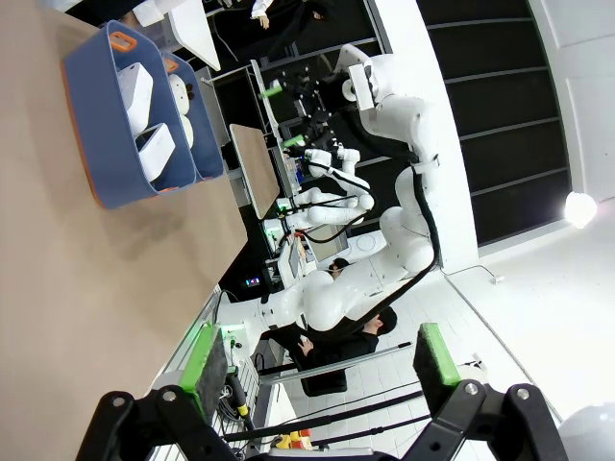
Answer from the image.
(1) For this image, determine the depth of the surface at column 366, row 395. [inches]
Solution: Close to 94.5 in.
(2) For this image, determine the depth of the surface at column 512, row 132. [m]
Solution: Around 3.281 m.
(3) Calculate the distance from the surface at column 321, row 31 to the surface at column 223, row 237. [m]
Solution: 3.311 m
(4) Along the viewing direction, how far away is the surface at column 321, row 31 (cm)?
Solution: 334.9 cm or so.
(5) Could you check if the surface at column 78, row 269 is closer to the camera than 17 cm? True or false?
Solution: False
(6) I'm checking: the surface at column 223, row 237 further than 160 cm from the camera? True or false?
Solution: False
